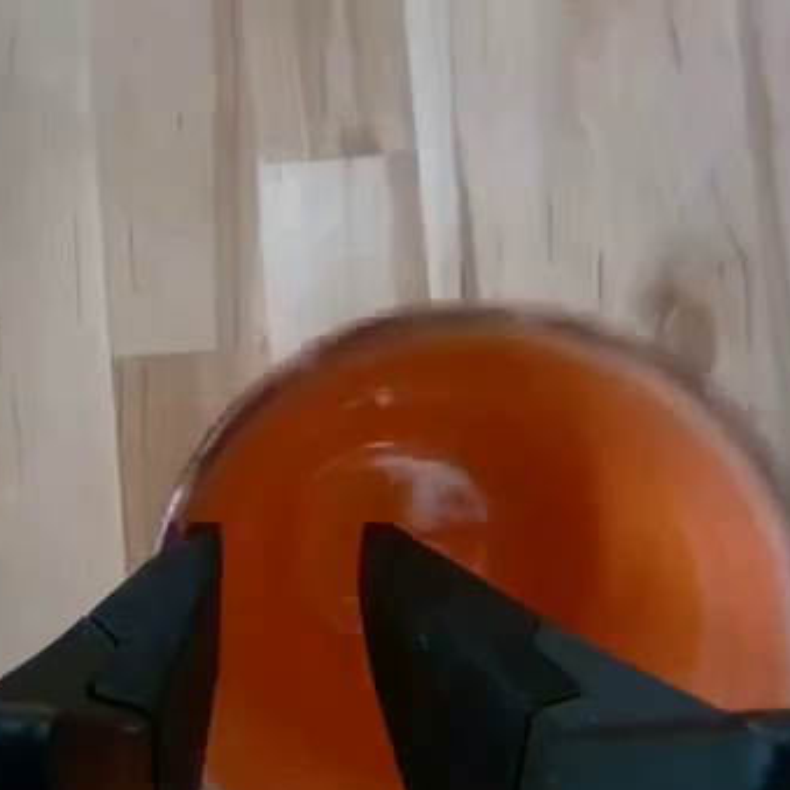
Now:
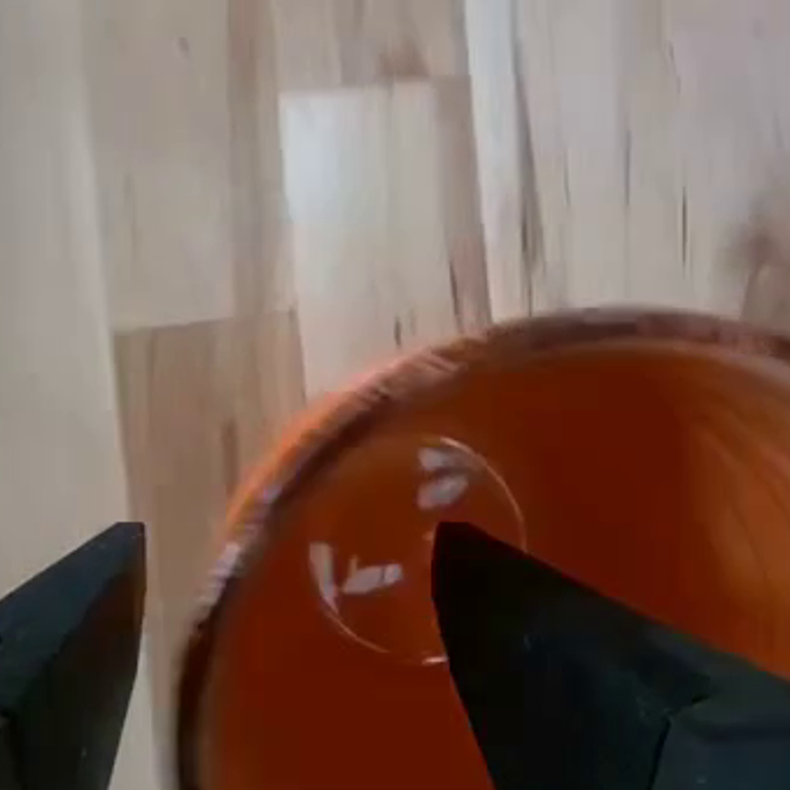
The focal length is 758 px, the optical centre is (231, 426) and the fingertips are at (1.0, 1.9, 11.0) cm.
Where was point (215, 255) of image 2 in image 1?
[201, 297]
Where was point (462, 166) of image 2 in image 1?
[410, 226]
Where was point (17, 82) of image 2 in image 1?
[40, 151]
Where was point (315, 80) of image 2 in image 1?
[288, 154]
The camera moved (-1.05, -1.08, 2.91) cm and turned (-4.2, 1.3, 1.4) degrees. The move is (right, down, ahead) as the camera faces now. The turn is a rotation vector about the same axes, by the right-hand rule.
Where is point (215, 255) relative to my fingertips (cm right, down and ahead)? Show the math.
Match in image 1: (201, 297)
Lens distortion: small
With the camera's turn undone = (201, 297) rotated by (4.2, -1.3, -1.4) degrees = (179, 240)
Disparity in x = 179 − 215 = -36 px
Pixels from centre = 179 − 231 = -52 px
Depth = (focal length × move right − pixels from centre × move ahead) ÷ disparity = (758 × (-1.05) − (-52) × 2.91) ÷ (-36) = (-795.9 − (-151.32)) ÷ (-36) = -644.58 ÷ (-36) = 17.9 cm
Right of the camera = (x − centre x) × depth ÷ focal length = (215 − 231) × 17.9 ÷ 758 = -0.4 cm
Down from the camera = (y − centre y) × depth ÷ focal length = (255 − 426) × 17.9 ÷ 758 = -4.0 cm
From the fingertips = (right, down, depth) − fingertips = (-0.4, -4.0, 17.9) − (1.0, 1.9, 11.0) = (-1.4, -5.9, 6.9) cm
Between the fingers? no
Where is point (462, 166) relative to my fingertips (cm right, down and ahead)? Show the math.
Match in image 1: (410, 226)
Lens distortion: small
With the camera's turn undone = (410, 226) rotated by (4.2, -1.3, -1.4) degrees = (390, 162)
Disparity in x = 390 − 462 = -72 px
Pixels from centre = 390 − 231 = 159 px
Depth = (focal length × move right − pixels from centre × move ahead) ÷ disparity = (758 × (-1.05) − 159 × 2.91) ÷ (-72) = (-795.9 − 462.69) ÷ (-72) = -1258.59 ÷ (-72) = 17.5 cm
Right of the camera = (x − centre x) × depth ÷ focal length = (462 − 231) × 17.5 ÷ 758 = 5.3 cm
Down from the camera = (y − centre y) × depth ÷ focal length = (166 − 426) × 17.5 ÷ 758 = -6.0 cm
From the fingertips = (right, down, depth) − fingertips = (5.3, -6.0, 17.5) − (1.0, 1.9, 11.0) = (4.3, -7.9, 6.5) cm
Between the fingers? no
